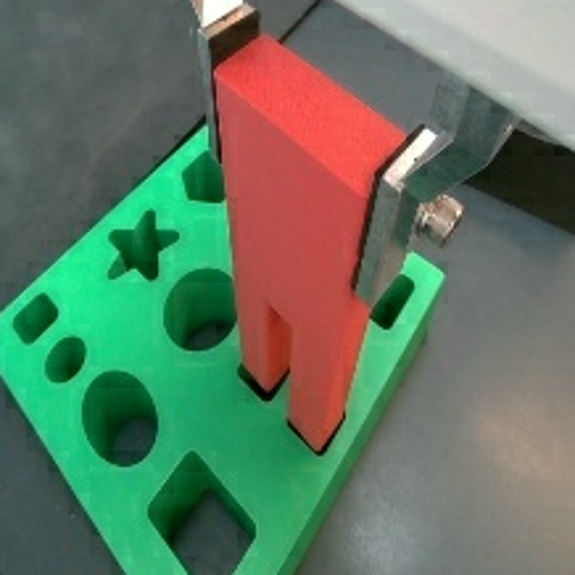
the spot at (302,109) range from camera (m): 0.127
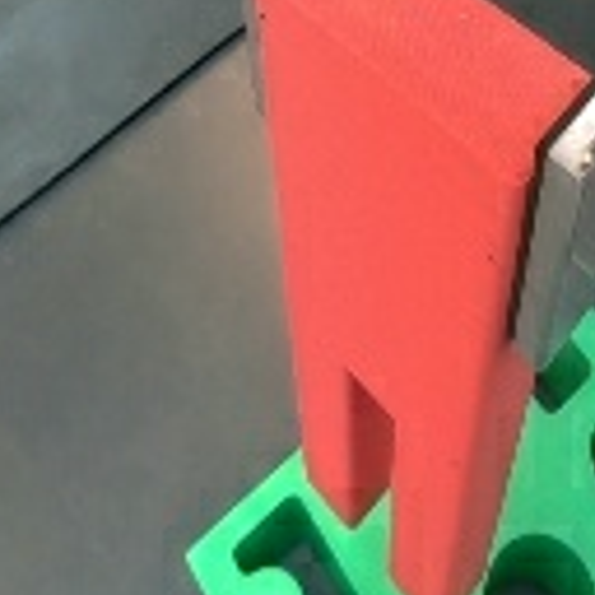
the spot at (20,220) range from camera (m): 0.517
